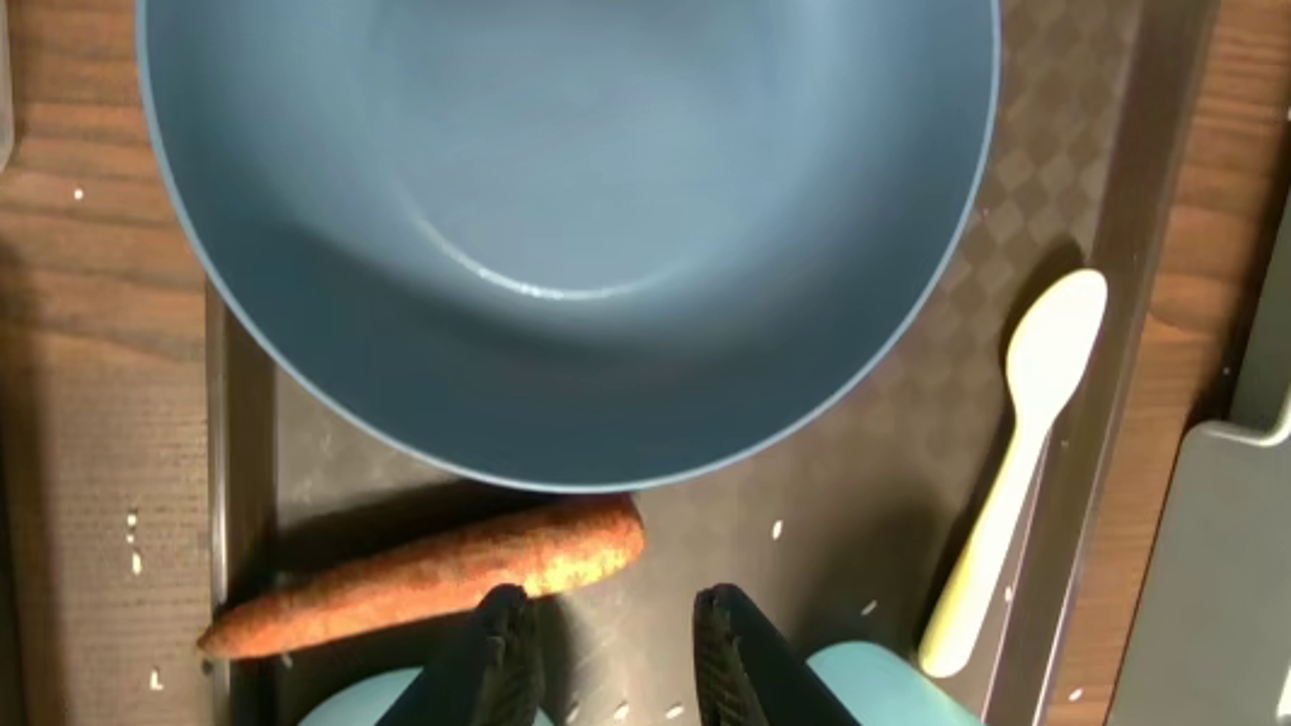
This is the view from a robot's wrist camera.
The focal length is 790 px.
<question>distance from camera to the carrot? (in centimetres) Answer in JSON.</question>
<answer>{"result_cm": 23.1}</answer>
<question>Measured side to side, is the carrot larger than 4cm? Answer in JSON.</question>
<answer>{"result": false}</answer>
<question>Determine the length of the carrot. (in centimetres) Answer in JSON.</question>
<answer>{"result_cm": 12.9}</answer>
